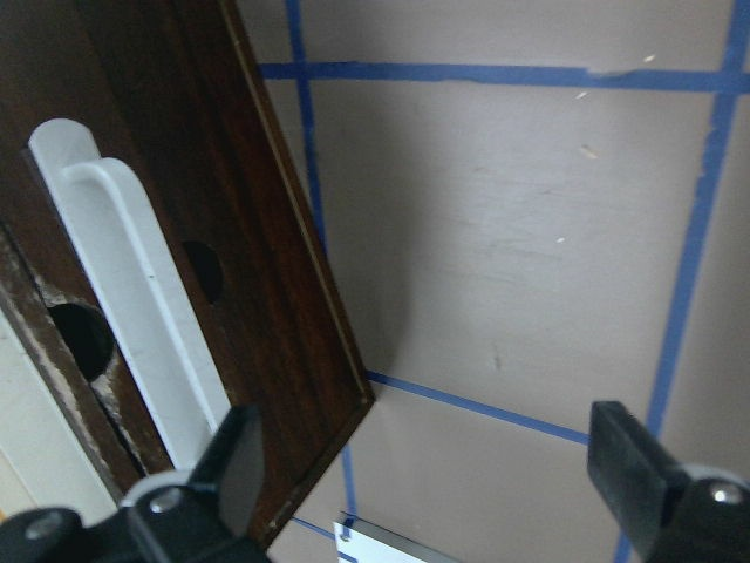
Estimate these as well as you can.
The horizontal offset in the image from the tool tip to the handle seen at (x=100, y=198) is 5.6 in to the left.
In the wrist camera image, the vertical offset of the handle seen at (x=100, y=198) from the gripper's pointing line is 2.2 in up.
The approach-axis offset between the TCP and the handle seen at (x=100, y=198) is 3.9 in.
